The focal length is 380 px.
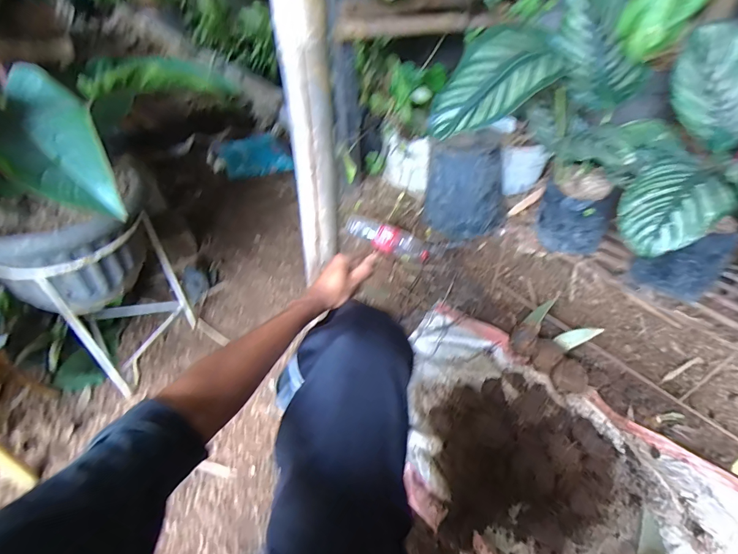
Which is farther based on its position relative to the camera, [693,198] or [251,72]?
[251,72]

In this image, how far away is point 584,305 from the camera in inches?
45.82

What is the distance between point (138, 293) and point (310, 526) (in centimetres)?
104.4

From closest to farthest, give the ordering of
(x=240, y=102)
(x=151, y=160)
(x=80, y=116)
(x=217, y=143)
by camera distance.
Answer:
(x=80, y=116)
(x=151, y=160)
(x=217, y=143)
(x=240, y=102)

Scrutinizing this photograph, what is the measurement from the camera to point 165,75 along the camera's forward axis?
2.142ft

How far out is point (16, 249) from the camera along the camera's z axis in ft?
1.907

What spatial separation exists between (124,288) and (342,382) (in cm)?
65.4

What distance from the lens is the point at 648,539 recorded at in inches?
27.96

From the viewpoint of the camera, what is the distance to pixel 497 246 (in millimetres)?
1391

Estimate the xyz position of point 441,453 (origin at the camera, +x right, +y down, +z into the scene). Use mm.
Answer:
(159, 384, 824)

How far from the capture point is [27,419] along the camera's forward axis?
895 mm

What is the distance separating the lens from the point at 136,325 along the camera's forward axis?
1.082m

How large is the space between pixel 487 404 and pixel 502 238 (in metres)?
0.721

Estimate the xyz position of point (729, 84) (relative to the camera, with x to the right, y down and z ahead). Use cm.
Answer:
(59.6, -31.8, 62.7)

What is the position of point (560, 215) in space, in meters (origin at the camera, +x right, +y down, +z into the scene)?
(0.425, -0.137, 0.843)

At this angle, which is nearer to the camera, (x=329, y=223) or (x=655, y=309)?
(x=329, y=223)

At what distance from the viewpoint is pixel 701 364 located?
1.007 meters

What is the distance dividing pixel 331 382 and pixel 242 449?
56.2cm

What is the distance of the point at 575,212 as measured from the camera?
807 millimetres

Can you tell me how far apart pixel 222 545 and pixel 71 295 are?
0.556 meters

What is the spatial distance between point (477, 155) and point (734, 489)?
1.022m

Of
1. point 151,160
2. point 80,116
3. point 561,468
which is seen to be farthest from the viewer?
point 151,160

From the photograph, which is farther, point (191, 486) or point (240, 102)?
point (240, 102)
